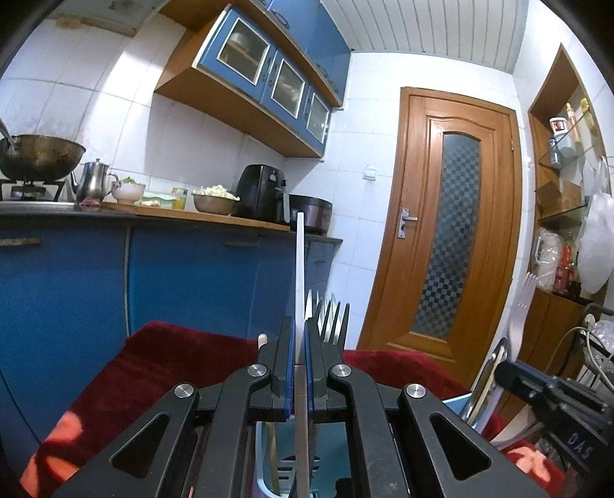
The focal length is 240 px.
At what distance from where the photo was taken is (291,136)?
1176 mm

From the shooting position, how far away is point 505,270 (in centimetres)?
100.8

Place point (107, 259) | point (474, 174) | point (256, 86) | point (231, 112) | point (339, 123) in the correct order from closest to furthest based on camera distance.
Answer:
point (107, 259), point (256, 86), point (231, 112), point (474, 174), point (339, 123)

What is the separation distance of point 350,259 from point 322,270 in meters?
0.206

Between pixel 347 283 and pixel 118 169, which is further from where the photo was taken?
pixel 347 283

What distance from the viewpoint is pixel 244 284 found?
2.578 feet

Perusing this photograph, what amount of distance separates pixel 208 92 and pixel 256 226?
63.0 cm

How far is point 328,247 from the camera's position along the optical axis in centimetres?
138.2

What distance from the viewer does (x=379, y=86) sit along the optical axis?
1.277 metres

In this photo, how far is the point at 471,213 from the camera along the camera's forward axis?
1.112 meters

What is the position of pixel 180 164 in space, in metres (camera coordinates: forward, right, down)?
(0.931, -0.562, -0.455)

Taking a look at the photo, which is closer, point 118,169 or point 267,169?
point 118,169

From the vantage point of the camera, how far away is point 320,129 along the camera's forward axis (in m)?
1.362

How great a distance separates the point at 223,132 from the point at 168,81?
490mm

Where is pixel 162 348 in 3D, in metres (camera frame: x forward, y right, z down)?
(0.303, -0.213, 0.132)

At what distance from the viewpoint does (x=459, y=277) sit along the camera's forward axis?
116.5cm

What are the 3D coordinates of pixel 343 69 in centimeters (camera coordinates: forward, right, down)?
(126.9, 30.1, -138.6)

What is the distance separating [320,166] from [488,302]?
1397 mm

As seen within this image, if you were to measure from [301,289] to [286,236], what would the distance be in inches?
32.65

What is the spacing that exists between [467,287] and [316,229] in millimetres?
960

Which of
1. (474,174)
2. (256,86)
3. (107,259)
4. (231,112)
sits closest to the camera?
(107,259)

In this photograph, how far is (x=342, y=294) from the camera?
58.84 inches

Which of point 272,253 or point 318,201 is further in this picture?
point 318,201
